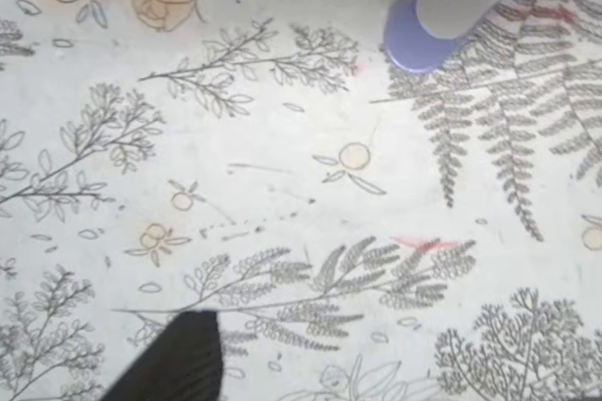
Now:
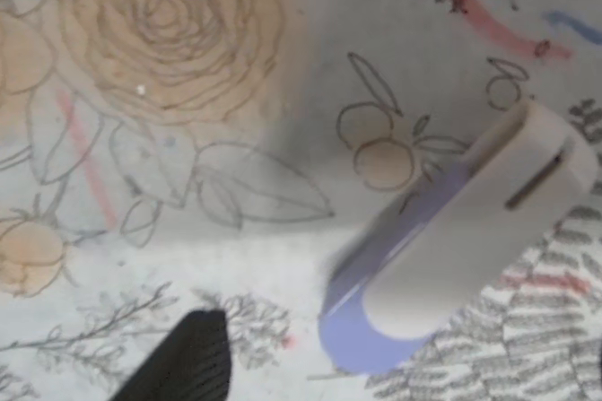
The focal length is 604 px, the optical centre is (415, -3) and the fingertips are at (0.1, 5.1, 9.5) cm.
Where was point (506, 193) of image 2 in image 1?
out of view
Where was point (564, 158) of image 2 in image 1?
out of view
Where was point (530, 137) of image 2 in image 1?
out of view
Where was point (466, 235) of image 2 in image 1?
out of view
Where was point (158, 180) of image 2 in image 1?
out of view
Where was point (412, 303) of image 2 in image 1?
[451, 4]
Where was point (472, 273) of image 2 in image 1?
out of view
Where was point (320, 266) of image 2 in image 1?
[382, 2]
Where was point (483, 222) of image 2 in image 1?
out of view
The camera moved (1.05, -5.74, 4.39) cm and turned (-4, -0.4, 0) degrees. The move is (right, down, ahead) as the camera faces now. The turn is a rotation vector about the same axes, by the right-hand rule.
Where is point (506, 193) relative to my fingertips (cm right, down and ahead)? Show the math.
In image 1: out of view, so can't triangulate
Depth by eye ~ 9.8 cm
Right of the camera ~ 1.5 cm
Down from the camera ~ 3.0 cm
From the fingertips = (right, down, depth) - fingertips = (1.5, 3.0, 9.8) - (0.1, 5.1, 9.5) = (1.4, -2.1, 0.3) cm
Between the fingers? maybe
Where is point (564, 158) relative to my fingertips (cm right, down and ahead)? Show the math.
In image 1: out of view, so can't triangulate
Depth by eye ~ 9.7 cm
Right of the camera ~ 2.4 cm
Down from the camera ~ 2.4 cm
From the fingertips = (right, down, depth) - fingertips = (2.4, 2.4, 9.7) - (0.1, 5.1, 9.5) = (2.3, -2.7, 0.2) cm
Between the fingers? no
